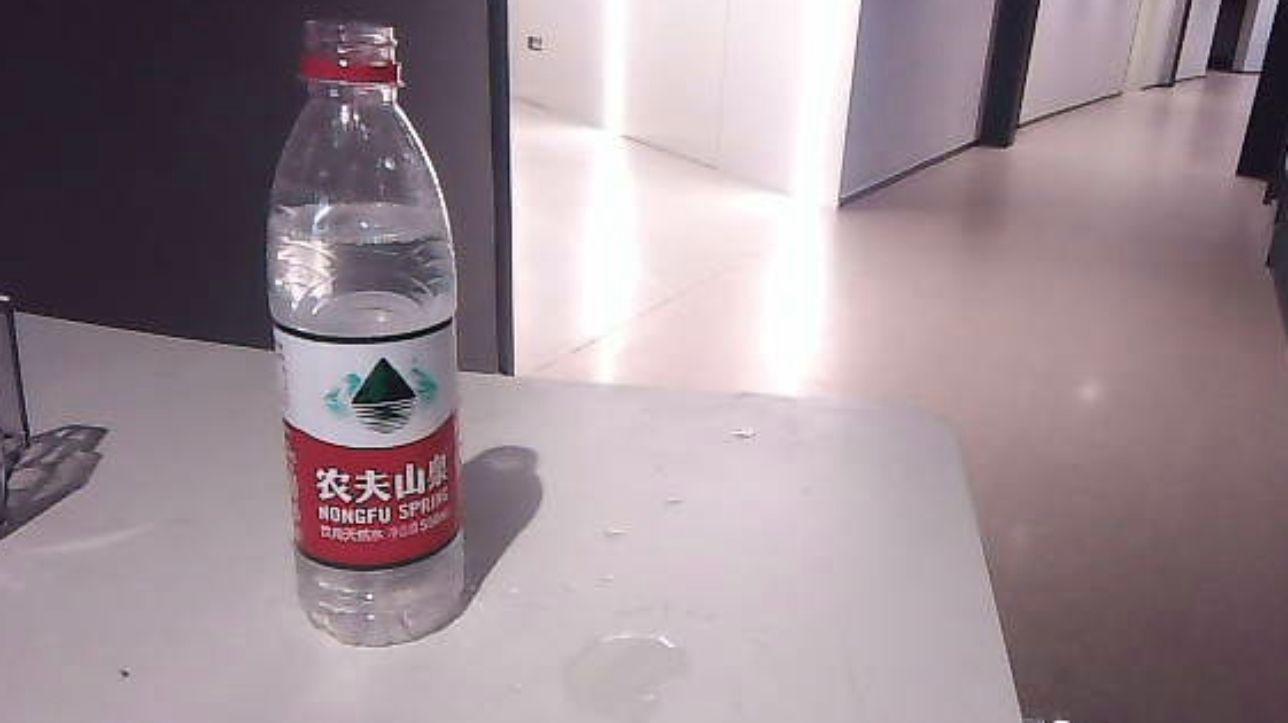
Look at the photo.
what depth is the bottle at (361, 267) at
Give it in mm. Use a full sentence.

The bottle at (361, 267) lies at roughly 351 mm from the camera.

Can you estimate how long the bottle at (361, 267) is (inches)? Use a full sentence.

The actual length of the bottle at (361, 267) is close to 8.9 in.

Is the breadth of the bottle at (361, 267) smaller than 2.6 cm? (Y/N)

N

